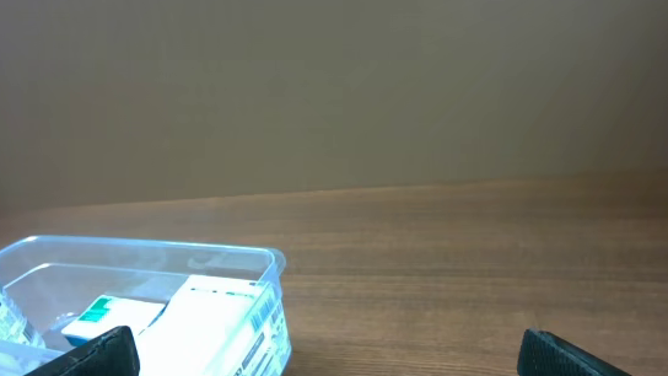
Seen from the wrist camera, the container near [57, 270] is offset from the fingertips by 297 mm left.
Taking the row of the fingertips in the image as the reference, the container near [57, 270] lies above it.
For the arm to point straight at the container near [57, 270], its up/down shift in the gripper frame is 166 mm down.
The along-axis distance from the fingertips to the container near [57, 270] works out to 271 mm.
